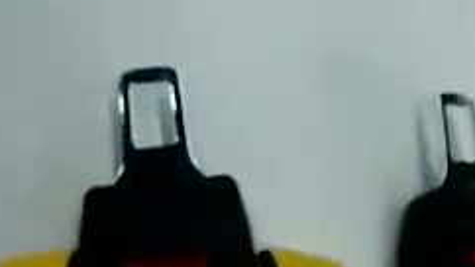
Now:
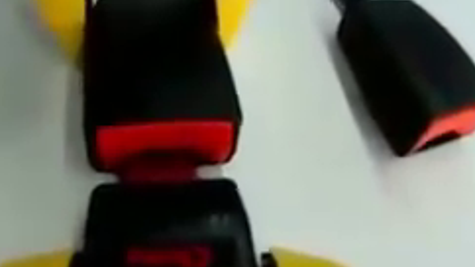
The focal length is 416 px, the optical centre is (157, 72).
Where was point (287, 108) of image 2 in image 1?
out of view
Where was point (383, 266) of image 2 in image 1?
out of view
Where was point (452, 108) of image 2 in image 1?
out of view
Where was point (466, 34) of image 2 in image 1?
out of view
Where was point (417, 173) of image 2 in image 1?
out of view
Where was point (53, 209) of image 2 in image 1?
out of view
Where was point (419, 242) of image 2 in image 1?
out of view
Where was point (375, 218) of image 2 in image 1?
out of view
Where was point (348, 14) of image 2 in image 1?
out of view
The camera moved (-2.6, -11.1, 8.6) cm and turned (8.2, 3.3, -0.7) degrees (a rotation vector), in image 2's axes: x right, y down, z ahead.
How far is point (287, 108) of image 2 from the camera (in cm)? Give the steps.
In image 1: out of view, so can't triangulate
Estimated depth ≈ 16.7 cm
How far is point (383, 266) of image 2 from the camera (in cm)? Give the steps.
In image 1: out of view, so can't triangulate
Estimated depth ≈ 12.6 cm
